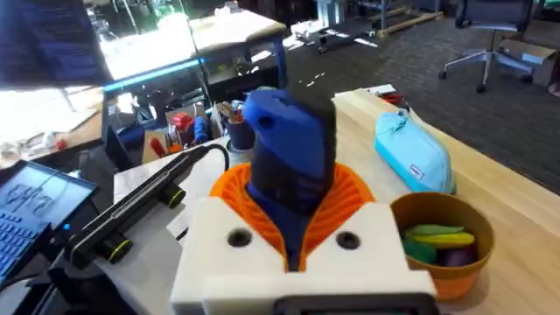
(1) Quick one: depth of pixel (479, 301)?
(A) 0.44 m (B) 0.23 m (C) 0.12 m (D) 0.06 m
Solution: A
(2) Where along the depth axis is pixel (483, 83), counting from the camera?
(A) 3.44 m (B) 2.45 m
Solution: B
(3) Between pixel (452, 52) and pixel (296, 19), which is at greater depth?
(A) pixel (296, 19) (B) pixel (452, 52)
Solution: A
(4) If I'm looking through this camera, how far away is pixel (439, 53)?
(A) 6.75 m (B) 30.98 m (C) 14.47 m (D) 3.15 m
Solution: D
(5) What's the z-distance of pixel (147, 73) from the camera?
(A) 1.03 m (B) 2.10 m
Solution: B
(6) Find the real distance, not the image one, between pixel (296, 19) and pixel (483, 83).
(A) 1.46 m (B) 0.74 m (C) 2.85 m (D) 5.58 m
Solution: C
